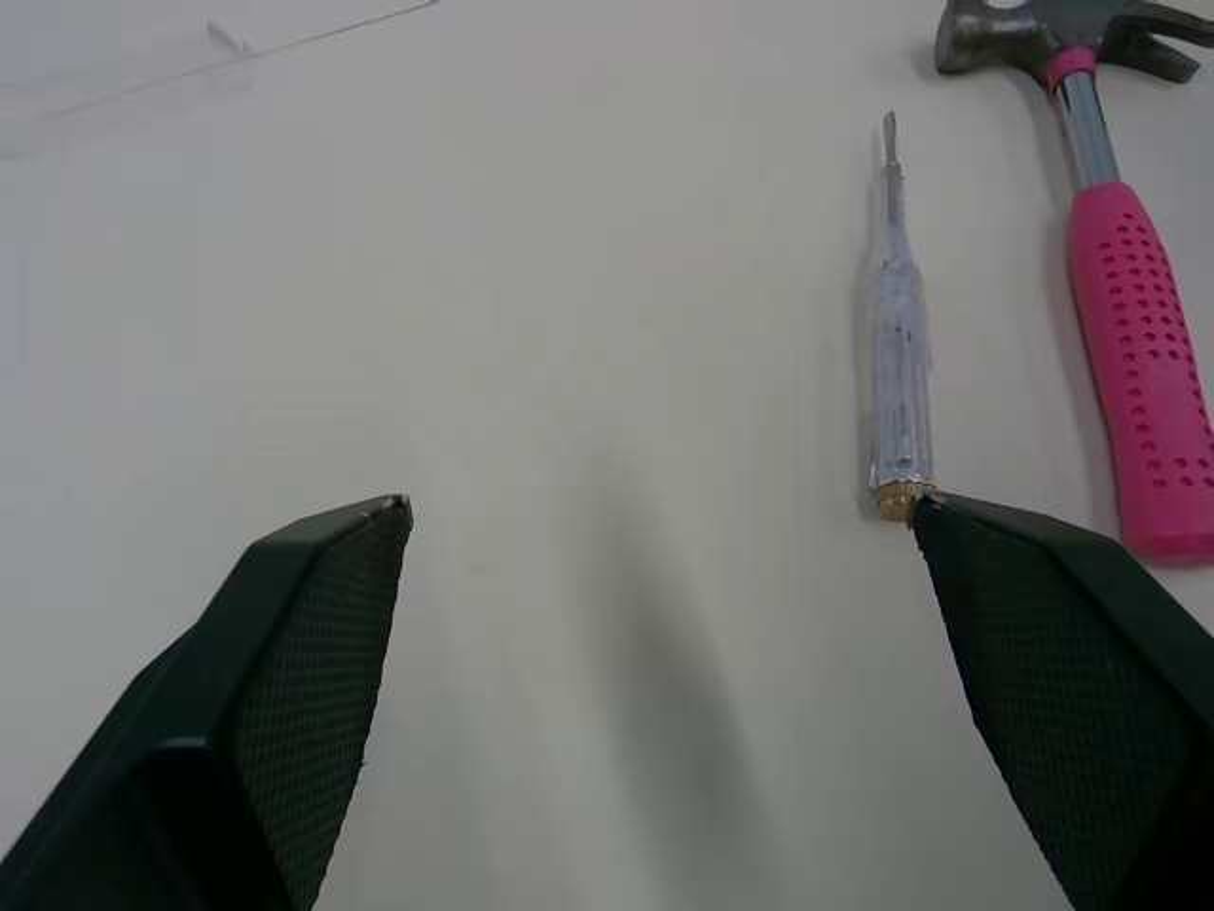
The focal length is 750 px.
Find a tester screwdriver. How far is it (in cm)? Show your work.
Location: (900, 401)
Edge pixels: (871, 317), (925, 316)
Size in pixels = sqrt((925 - 871)^2 + (317 - 316)^2) = 54 px
True size: about 1.3 cm
Distance = focal length * true size / size in pixels = 750 * 1.3 / 54 = 18.1 cm
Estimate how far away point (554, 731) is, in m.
0.152
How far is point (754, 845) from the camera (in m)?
0.137
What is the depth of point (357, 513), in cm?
8.8
